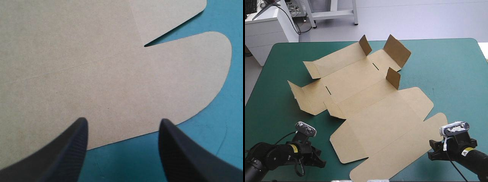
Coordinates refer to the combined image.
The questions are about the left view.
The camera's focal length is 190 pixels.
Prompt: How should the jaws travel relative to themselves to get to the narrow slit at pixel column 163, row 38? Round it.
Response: right by 2 in, up by 2 in and forward by 5 in

